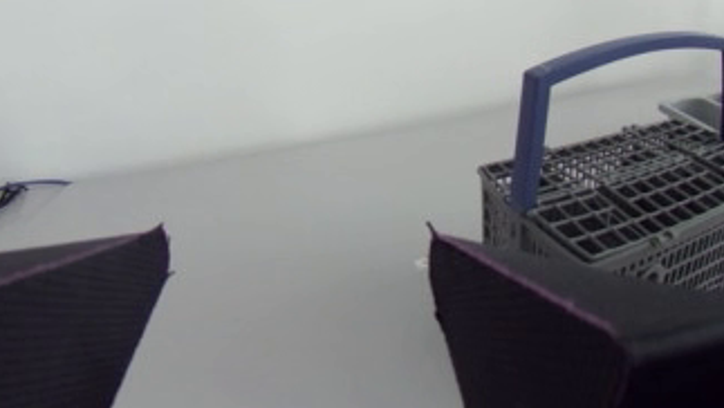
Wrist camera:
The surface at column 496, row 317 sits 7.3 cm from the camera.
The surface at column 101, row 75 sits 69.7 cm from the camera.
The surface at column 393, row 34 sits 77.1 cm from the camera.
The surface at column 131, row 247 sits 8.7 cm from the camera.
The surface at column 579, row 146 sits 38.4 cm from the camera.
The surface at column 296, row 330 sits 41.7 cm from the camera.
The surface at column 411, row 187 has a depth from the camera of 63.0 cm.
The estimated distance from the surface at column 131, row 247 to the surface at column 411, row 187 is 55.3 cm.
